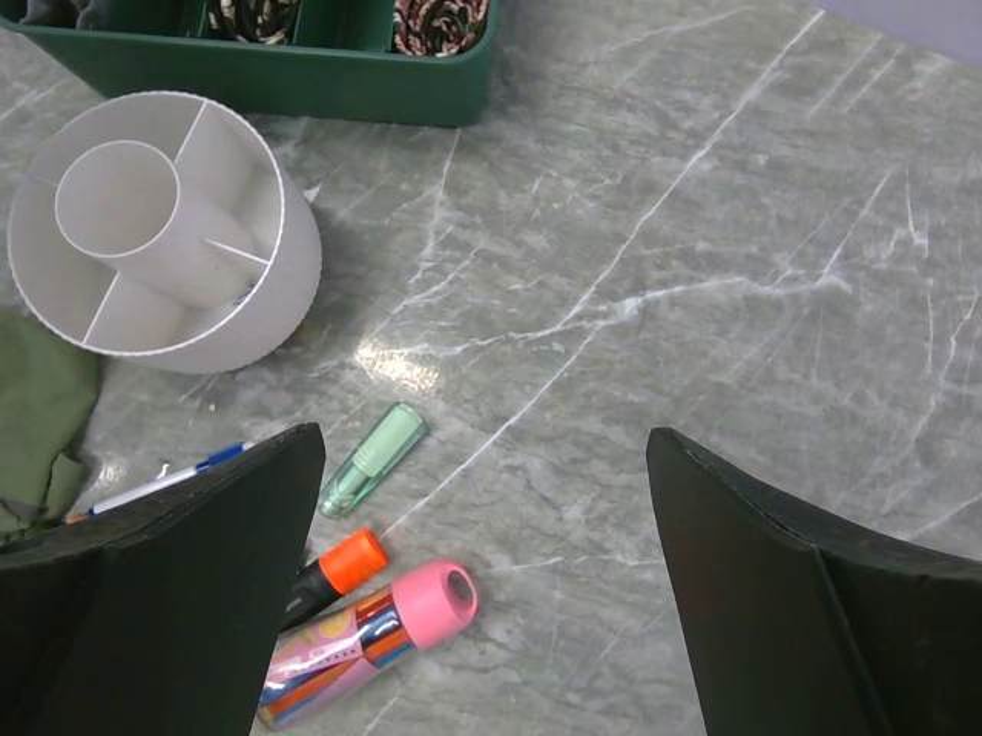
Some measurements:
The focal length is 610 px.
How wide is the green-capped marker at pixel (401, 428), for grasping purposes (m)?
roughly 0.025 m
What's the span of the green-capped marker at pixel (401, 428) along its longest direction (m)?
roughly 0.085 m
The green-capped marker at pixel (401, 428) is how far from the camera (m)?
roughly 0.377 m
